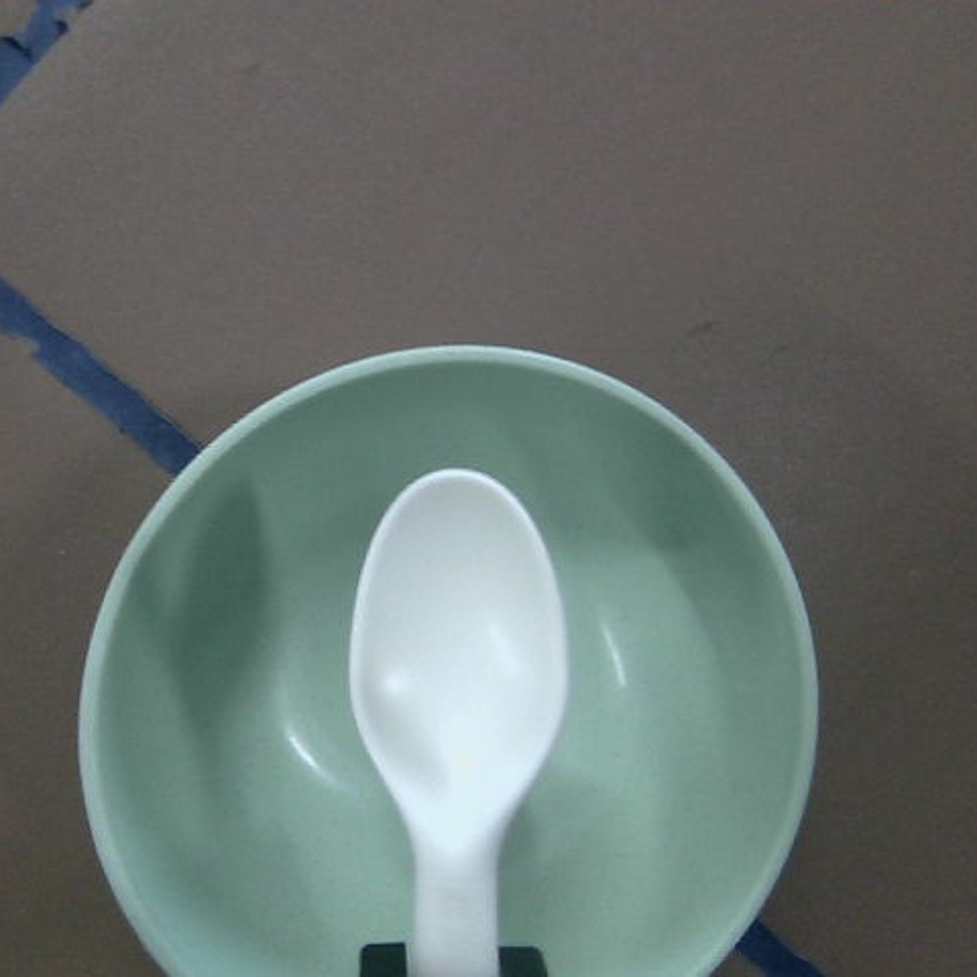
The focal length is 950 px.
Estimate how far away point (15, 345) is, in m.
0.213
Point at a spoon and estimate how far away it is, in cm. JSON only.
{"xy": [456, 629], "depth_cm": 16.3}
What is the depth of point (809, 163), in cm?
23.2
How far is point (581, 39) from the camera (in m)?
0.226
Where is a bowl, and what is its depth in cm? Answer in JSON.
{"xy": [249, 835], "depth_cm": 19.3}
